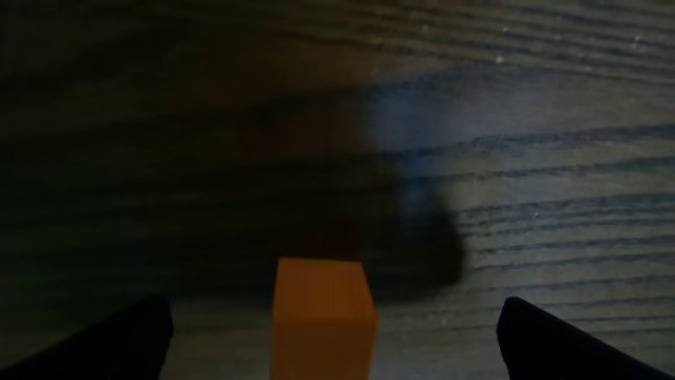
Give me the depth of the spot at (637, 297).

Roughly 11.9 centimeters.

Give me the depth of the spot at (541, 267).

Roughly 11.1 centimeters.

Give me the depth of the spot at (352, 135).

Roughly 9.2 centimeters.

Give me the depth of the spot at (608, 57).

Roughly 9.1 centimeters.

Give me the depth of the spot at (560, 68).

Roughly 9.1 centimeters.

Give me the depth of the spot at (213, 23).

Roughly 8.1 centimeters.

